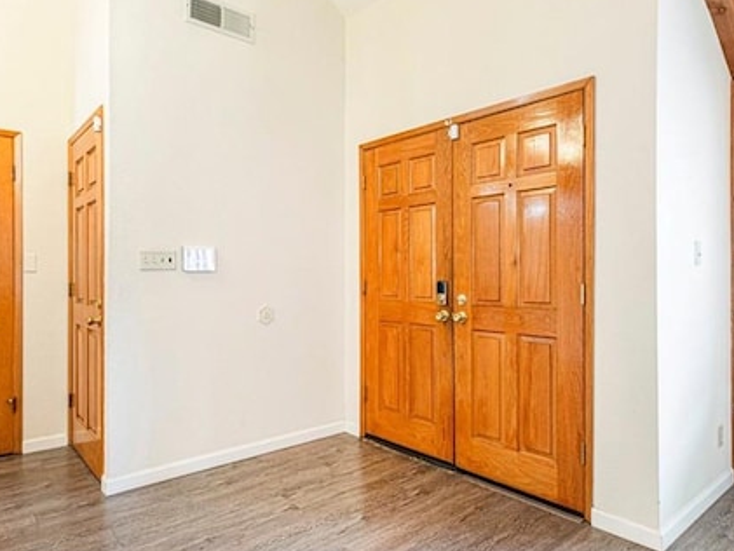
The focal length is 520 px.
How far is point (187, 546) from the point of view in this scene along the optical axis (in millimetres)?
2276

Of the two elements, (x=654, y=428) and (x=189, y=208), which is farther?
(x=189, y=208)

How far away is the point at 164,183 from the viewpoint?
295 cm

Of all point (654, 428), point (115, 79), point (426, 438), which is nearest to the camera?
point (654, 428)

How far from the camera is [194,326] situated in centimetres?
308

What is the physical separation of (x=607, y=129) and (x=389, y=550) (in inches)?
83.6

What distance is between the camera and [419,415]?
3.36 m

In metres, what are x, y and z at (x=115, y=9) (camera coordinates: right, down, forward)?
(-1.39, -1.47, 2.77)

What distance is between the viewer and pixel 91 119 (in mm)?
2974

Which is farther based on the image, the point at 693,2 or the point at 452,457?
the point at 452,457

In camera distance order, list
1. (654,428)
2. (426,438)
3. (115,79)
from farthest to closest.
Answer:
(426,438) → (115,79) → (654,428)

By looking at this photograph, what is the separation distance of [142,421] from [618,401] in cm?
246

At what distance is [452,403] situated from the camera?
315 centimetres

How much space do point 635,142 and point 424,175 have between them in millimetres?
1249

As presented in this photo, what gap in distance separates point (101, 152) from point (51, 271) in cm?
115

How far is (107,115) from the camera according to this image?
278cm

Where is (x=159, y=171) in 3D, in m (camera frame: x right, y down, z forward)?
(-1.20, -0.60, 2.93)

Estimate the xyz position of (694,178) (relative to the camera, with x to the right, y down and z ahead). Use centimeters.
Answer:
(160, -48, 263)

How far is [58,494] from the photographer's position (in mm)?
2757

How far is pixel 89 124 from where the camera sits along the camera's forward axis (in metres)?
3.00

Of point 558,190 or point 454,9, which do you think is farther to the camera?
point 454,9

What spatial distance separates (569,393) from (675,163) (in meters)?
1.18

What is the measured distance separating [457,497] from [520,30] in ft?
8.18
